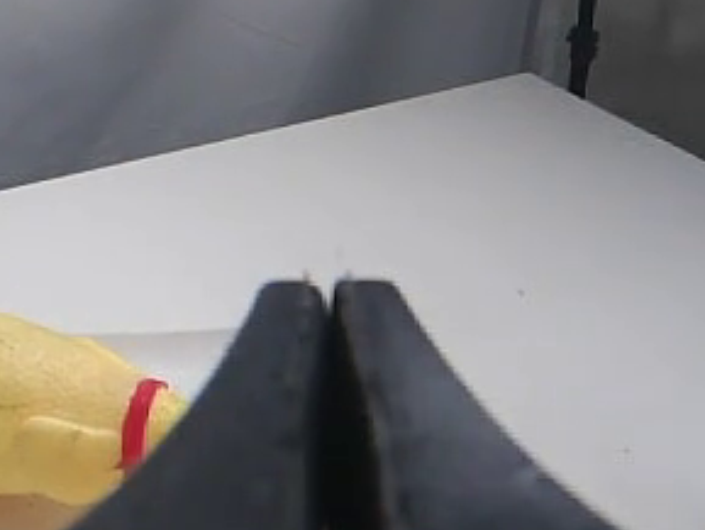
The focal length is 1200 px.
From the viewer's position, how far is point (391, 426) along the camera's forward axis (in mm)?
89

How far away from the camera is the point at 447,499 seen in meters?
0.079

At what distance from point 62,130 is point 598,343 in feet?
1.992

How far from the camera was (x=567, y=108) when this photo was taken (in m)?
1.130

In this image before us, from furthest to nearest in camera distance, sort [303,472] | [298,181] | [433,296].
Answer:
1. [298,181]
2. [433,296]
3. [303,472]

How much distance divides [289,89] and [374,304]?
1215 mm

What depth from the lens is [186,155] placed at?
3.204ft

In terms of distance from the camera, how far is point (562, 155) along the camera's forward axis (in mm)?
1040

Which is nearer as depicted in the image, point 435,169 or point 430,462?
point 430,462

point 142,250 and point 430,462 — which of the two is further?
point 142,250

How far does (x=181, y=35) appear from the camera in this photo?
46.94 inches

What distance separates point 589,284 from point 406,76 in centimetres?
61.0

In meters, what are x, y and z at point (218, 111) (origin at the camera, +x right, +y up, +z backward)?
(-0.143, 0.163, -1.269)

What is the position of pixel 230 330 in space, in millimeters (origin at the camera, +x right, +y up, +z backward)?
(-77, -41, -771)

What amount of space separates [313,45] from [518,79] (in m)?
0.246

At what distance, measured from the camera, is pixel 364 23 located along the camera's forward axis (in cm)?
132.9

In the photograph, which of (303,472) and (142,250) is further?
(142,250)

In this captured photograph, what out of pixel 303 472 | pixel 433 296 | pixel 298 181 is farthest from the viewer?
pixel 298 181

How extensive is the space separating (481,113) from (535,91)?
0.086 metres

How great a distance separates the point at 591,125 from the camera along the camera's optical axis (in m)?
1.101

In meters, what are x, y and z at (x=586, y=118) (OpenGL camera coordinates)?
(0.217, 0.135, -1.111)

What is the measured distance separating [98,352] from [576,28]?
1047 mm

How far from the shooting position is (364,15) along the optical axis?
132.4cm
